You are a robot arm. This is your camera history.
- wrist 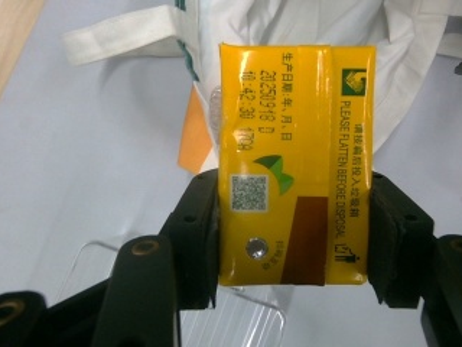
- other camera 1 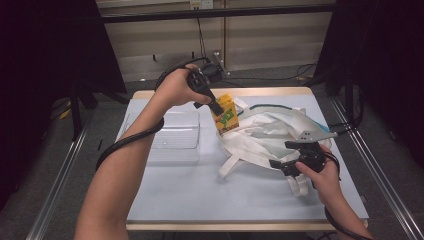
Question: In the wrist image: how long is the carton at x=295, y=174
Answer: Looks like 2.5 in.

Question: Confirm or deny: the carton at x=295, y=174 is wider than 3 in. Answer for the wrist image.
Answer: no

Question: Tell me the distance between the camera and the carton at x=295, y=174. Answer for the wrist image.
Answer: Roughly 3.4 in.

